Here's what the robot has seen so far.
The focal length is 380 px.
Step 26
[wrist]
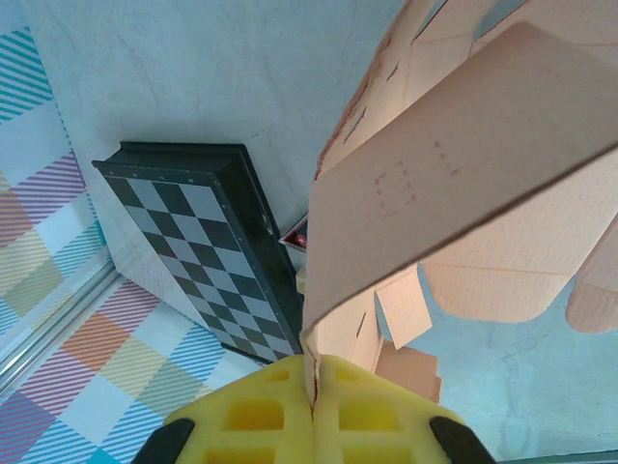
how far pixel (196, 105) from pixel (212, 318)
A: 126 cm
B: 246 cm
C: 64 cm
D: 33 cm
D
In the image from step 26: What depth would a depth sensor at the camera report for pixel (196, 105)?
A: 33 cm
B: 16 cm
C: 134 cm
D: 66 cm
A
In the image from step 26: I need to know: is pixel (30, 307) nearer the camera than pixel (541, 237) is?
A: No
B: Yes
A
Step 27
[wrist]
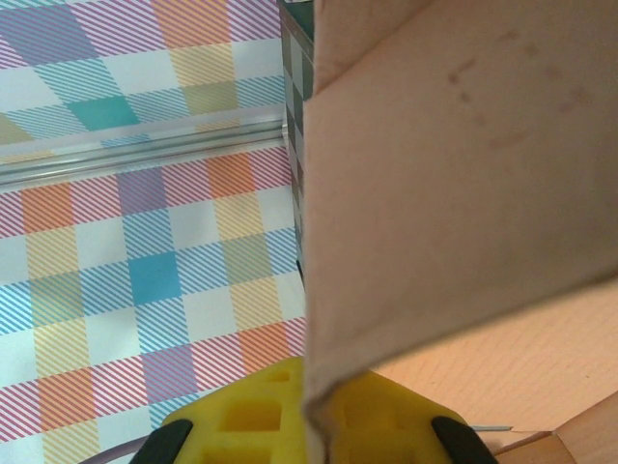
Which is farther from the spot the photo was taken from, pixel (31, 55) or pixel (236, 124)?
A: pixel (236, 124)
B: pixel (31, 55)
A
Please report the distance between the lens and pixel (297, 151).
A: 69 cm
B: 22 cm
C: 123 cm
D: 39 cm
D
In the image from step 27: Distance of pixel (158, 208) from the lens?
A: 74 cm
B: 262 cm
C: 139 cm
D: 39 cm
A
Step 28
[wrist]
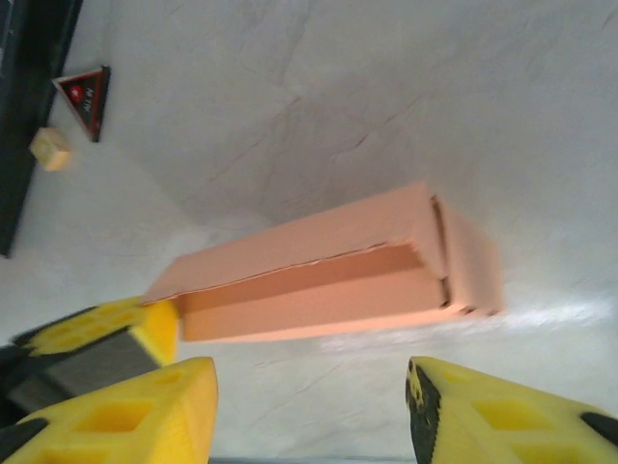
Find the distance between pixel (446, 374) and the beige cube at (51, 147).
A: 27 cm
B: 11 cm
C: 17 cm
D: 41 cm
D
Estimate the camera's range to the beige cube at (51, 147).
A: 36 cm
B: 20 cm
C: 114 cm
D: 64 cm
A
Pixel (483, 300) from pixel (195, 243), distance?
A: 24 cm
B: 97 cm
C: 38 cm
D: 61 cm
A
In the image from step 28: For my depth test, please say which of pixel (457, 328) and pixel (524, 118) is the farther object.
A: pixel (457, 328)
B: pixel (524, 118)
A
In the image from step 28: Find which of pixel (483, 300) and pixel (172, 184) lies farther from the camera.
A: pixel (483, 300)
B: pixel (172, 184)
B
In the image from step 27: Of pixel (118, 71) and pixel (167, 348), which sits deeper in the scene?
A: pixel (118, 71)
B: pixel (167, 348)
B
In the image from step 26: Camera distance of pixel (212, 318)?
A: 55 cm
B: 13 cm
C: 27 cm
A
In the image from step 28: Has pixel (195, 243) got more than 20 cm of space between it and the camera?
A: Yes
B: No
A
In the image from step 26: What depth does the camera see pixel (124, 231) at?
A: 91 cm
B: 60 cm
B
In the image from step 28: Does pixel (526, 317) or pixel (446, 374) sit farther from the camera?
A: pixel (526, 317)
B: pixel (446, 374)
A
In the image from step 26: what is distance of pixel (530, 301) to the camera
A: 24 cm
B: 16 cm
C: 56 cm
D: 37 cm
A
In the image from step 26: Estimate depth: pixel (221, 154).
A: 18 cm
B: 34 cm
B
